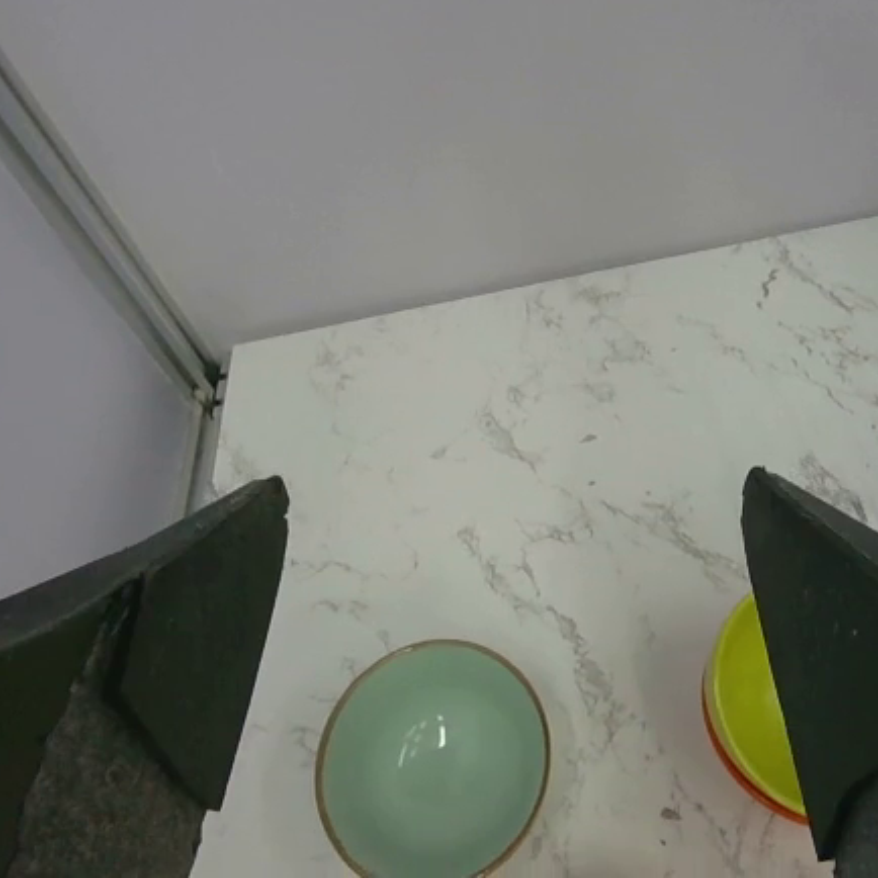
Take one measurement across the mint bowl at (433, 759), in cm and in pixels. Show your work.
Physical span ≈ 11.8 cm
Edge pixels: (318, 758), (549, 758)
Span in the image = 549 − 318 = 231 px
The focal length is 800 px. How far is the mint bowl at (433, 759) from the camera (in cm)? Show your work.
Depth = focal length × physical span ÷ span in the image = 800 × 11.8 ÷ 231 = 40.9 cm
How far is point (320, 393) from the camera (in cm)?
64.6
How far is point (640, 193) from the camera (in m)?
0.63
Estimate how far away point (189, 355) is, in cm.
68.8
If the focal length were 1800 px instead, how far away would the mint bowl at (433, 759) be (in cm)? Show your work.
Depth = focal length × physical span ÷ span in the image = 1800 × 11.8 ÷ 231 = 91.9 cm
